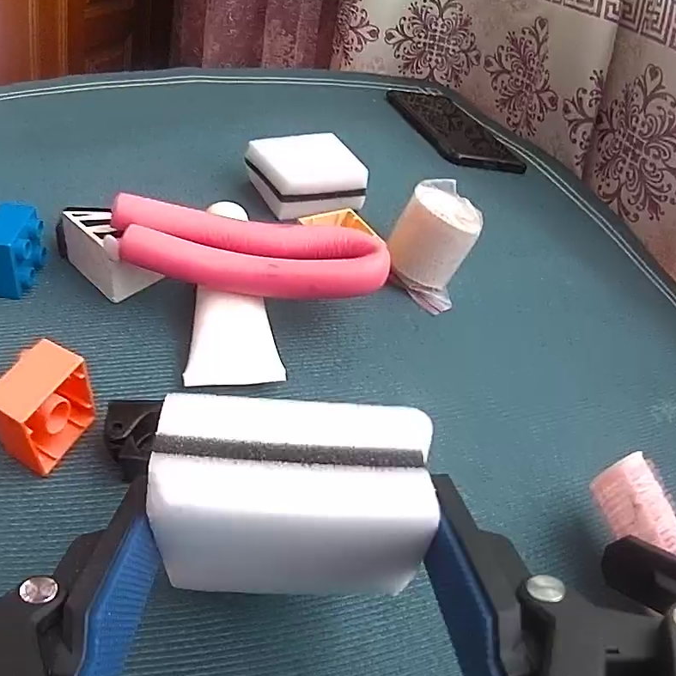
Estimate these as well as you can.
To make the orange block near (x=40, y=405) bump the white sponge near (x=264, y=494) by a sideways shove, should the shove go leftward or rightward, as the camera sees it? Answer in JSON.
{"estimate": "rightward"}
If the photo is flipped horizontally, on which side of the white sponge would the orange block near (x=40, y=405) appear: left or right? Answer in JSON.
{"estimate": "right"}
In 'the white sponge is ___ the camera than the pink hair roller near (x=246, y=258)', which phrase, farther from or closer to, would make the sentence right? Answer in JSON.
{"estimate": "closer to"}
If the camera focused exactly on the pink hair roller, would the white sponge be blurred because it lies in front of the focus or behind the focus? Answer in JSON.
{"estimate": "in front of the focus"}
